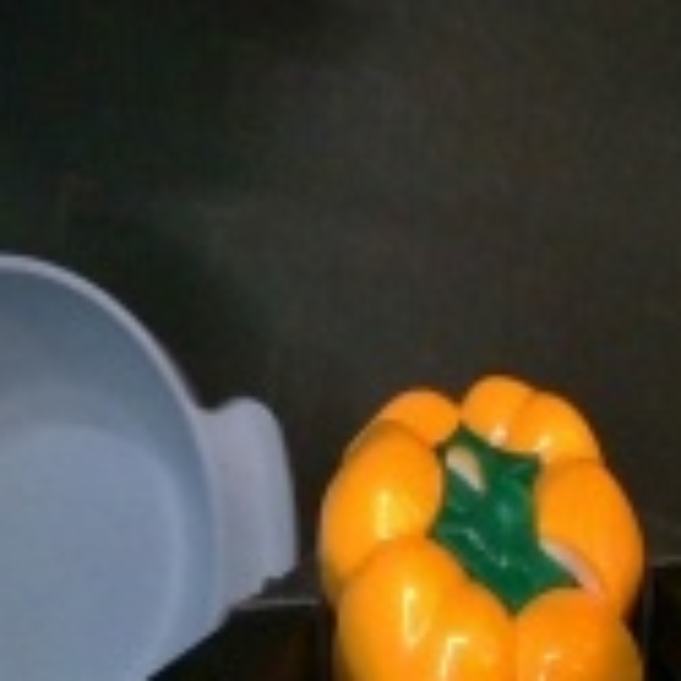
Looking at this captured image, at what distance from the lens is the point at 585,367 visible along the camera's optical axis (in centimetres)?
27.0

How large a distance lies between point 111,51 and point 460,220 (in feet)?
0.401

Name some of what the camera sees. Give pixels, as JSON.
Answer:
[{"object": "squash", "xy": [487, 596]}]

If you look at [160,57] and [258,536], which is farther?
[160,57]

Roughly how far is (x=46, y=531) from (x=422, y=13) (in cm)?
17.0

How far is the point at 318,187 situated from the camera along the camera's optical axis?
0.286 meters

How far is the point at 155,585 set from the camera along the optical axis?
10.44 inches

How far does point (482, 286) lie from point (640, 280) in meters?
0.052

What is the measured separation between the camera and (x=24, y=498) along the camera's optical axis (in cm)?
27.2

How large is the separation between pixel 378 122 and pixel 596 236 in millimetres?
77

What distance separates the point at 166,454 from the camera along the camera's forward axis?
0.264 m

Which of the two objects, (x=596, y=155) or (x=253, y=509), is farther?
(x=596, y=155)

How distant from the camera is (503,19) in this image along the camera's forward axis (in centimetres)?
28.3

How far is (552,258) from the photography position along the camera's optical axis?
27.4cm

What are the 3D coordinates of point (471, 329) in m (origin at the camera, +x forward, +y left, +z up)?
(0.276, -0.043, 0.003)

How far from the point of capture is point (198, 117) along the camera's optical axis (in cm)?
29.3

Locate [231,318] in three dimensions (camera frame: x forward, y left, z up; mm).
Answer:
(286, 34, 5)
